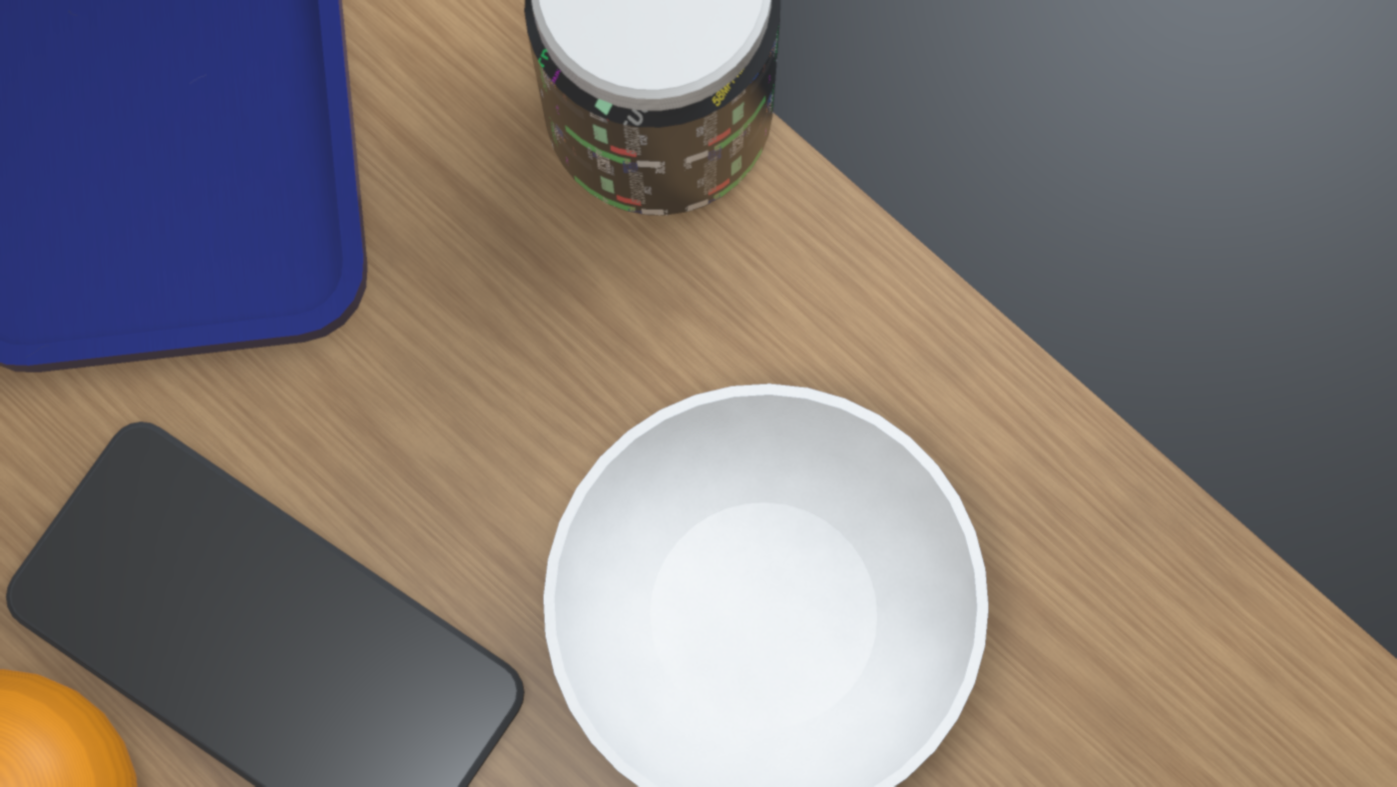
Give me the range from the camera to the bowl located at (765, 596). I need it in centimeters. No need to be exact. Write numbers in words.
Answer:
Eighty-six centimetres.
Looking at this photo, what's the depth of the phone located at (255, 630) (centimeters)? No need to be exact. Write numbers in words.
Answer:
Eighty-six centimetres.
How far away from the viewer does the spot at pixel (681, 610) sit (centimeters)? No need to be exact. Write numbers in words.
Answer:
Eighty-six centimetres.
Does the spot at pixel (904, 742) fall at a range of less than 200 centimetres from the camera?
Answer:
Yes.
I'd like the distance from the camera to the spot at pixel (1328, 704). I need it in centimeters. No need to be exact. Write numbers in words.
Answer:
Eighty-six centimetres.
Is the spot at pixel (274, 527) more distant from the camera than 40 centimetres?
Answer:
Yes.
